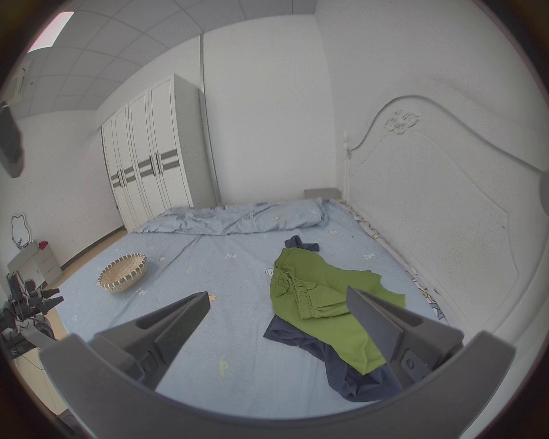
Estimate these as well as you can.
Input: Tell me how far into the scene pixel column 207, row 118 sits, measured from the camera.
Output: It's about 5.0 feet away.
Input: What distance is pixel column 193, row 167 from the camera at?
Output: The camera is 4.8 feet from pixel column 193, row 167.
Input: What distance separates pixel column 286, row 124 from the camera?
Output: That's 5.0 feet.
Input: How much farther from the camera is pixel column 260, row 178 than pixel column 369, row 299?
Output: I'd say 5.7 feet.
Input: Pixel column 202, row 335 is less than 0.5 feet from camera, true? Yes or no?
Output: No.
